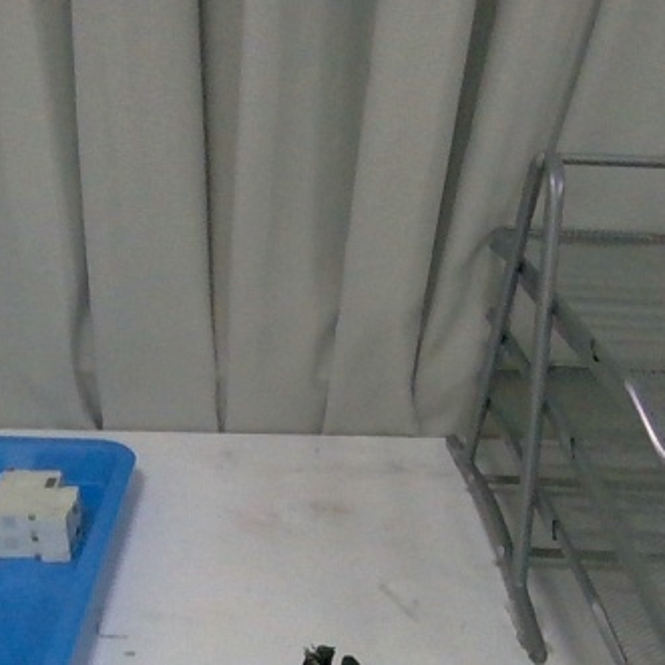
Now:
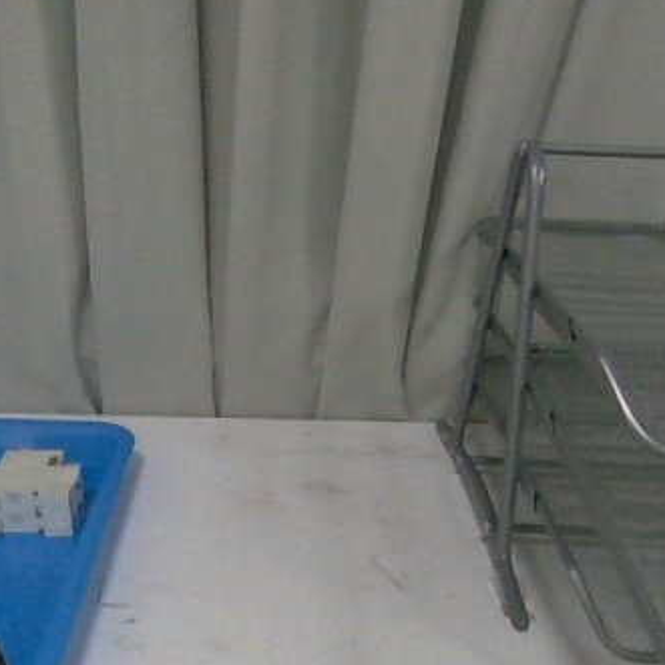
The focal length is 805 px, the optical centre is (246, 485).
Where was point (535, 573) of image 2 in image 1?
[552, 600]
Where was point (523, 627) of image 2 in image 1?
[541, 660]
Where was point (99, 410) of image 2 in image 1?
[99, 426]
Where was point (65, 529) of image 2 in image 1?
[62, 554]
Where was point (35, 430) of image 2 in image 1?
[32, 449]
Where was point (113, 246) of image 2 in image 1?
[113, 258]
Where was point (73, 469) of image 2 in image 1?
[71, 491]
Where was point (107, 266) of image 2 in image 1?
[106, 279]
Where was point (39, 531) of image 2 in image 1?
[35, 556]
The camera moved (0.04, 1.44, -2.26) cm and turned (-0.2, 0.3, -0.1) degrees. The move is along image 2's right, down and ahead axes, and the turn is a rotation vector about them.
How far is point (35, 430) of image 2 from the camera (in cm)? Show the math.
Same point in image 1: (32, 449)
Lens distortion: small
Corrected for the turn = (32, 449) rotated by (0.2, -0.3, 0.1) degrees = (28, 446)
Parallax in y = 446 − 430 = 16 px
Pixels from centre = 446 − 485 = -39 px
Depth = (focal length × move down − pixels from centre × move ahead) ÷ parallax = (805 × 1.44 − (-39) × (-2.26)) ÷ 16 = (1159.2 − 88.14) ÷ 16 = 1071.06 ÷ 16 = 66.9 cm
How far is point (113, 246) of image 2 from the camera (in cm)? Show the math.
Same point in image 1: (113, 258)
Lens distortion: small
Corrected for the turn = (113, 258) rotated by (0.2, -0.3, 0.1) degrees = (109, 255)
Parallax in y = 255 − 246 = 9 px, too small to triangulate
Depth ≈ 65.4 cm
